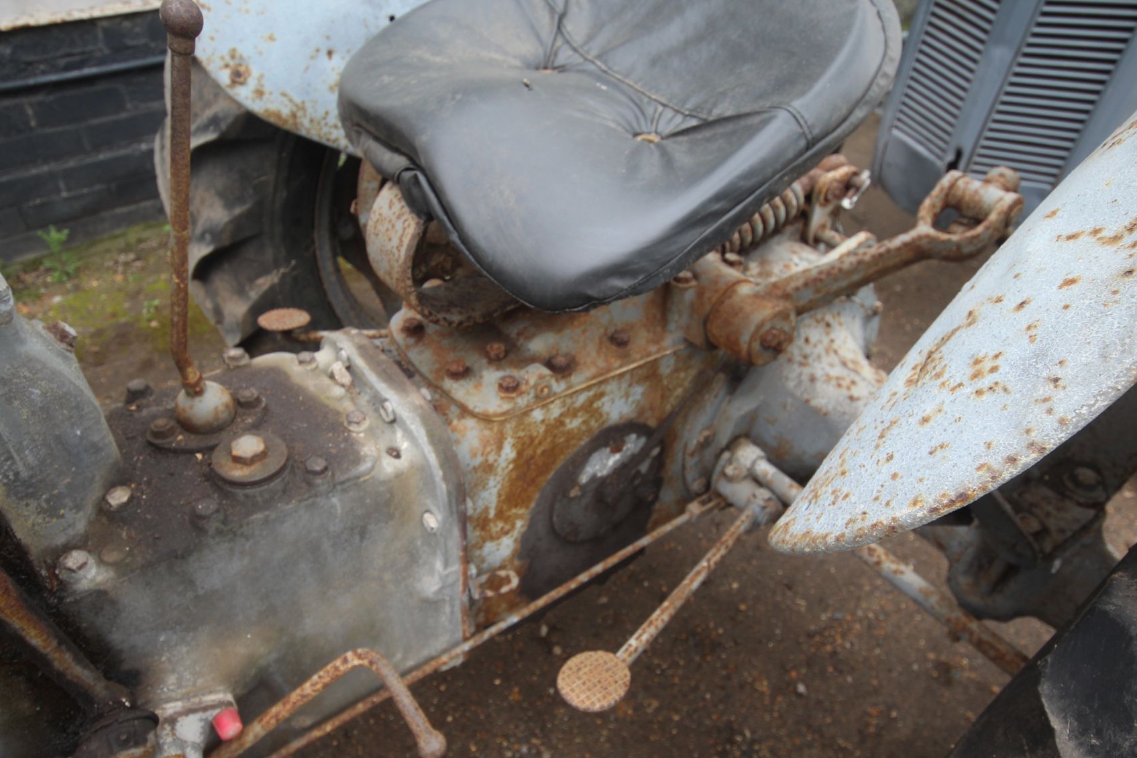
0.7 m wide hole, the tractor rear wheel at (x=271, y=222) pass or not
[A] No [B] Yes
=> B
